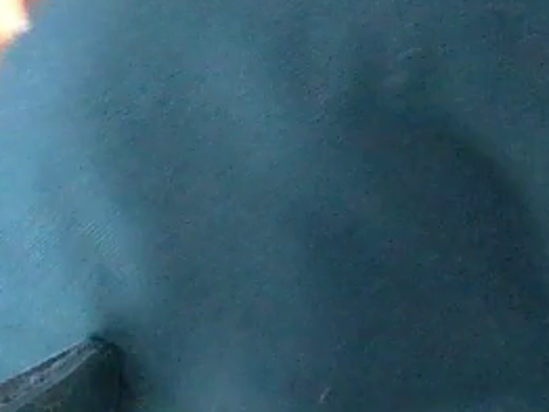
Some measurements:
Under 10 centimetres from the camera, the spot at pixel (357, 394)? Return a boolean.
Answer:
False
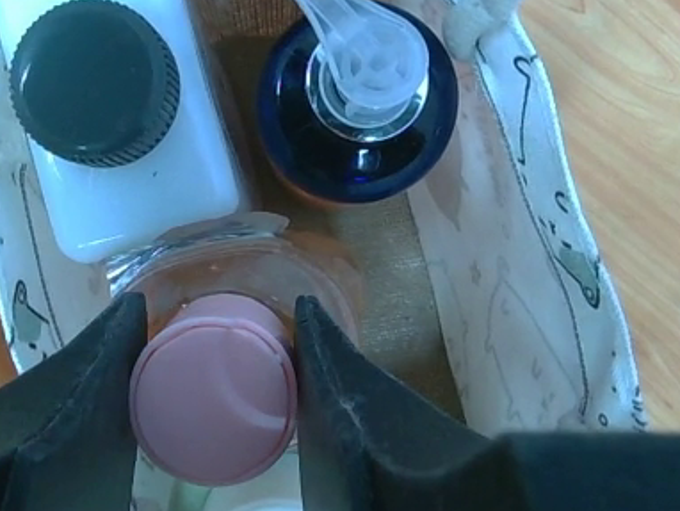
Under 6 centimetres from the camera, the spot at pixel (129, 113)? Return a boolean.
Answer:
False
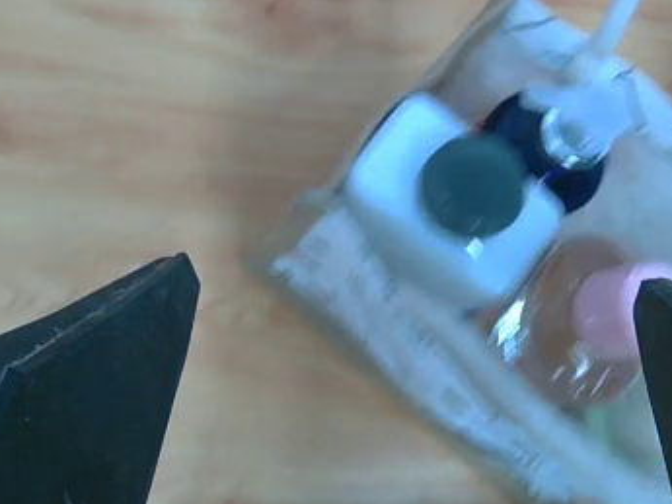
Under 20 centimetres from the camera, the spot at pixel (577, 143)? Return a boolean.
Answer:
False
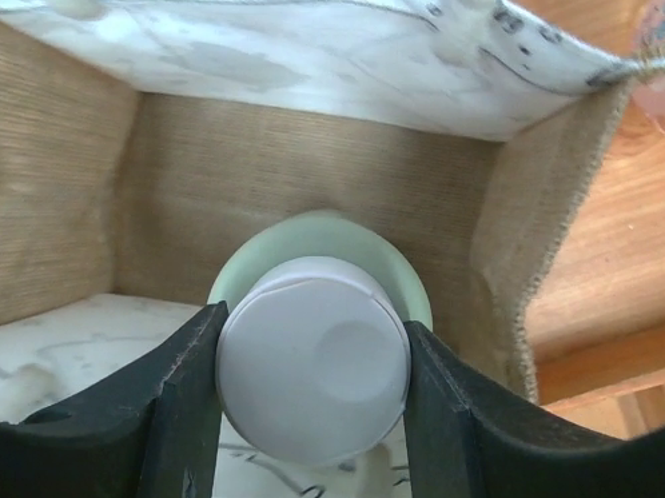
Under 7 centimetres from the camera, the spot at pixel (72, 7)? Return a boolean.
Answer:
False
